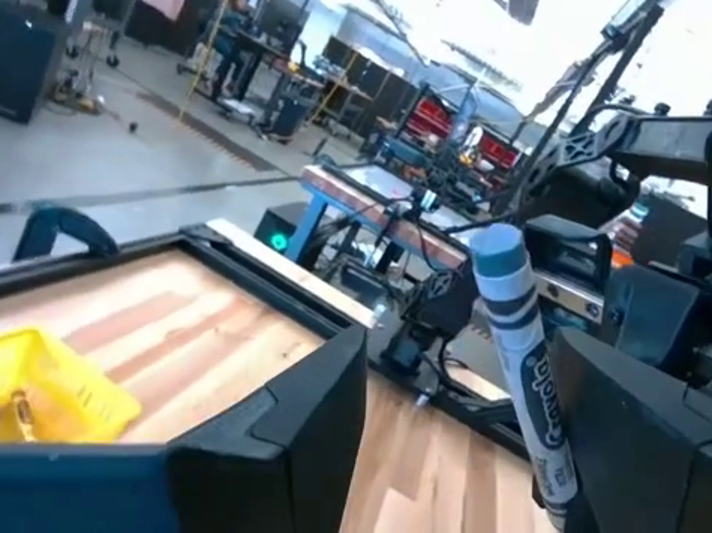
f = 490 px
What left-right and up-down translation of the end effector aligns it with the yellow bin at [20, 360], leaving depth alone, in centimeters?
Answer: left 31.3 / down 13.4
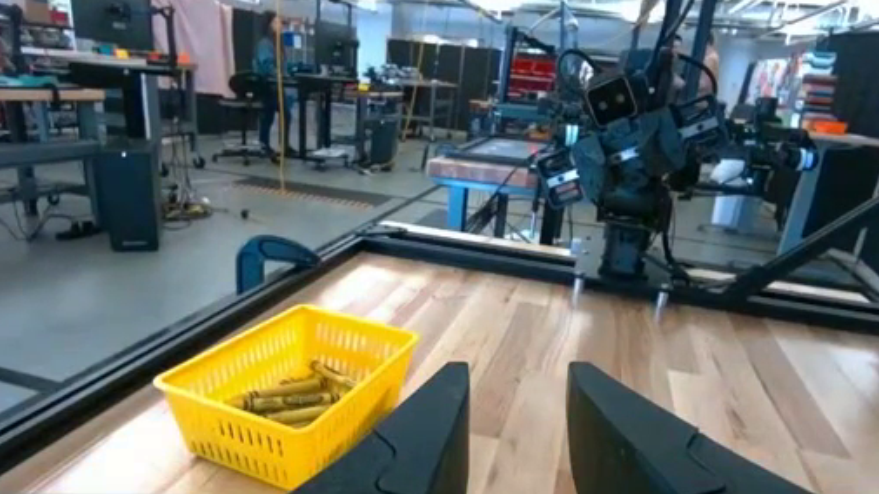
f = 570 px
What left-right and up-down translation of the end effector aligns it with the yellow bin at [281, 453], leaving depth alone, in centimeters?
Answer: left 12.1 / down 14.2
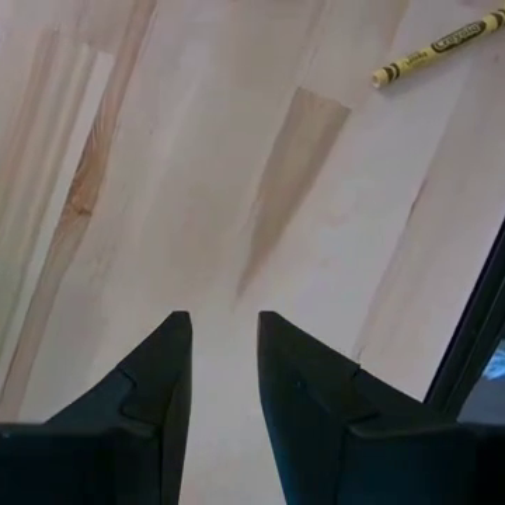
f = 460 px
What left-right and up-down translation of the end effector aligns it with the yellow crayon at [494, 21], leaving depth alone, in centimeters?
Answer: right 14.6 / up 9.0
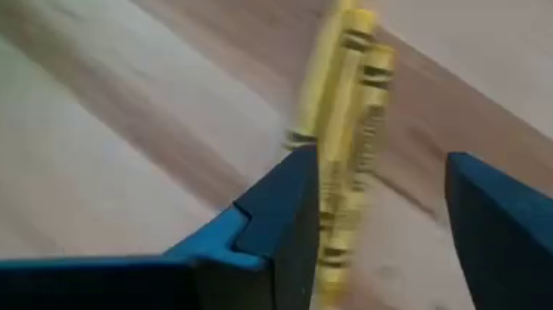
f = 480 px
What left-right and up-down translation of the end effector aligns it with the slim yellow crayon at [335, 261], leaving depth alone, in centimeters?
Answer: left 1.5 / down 5.6
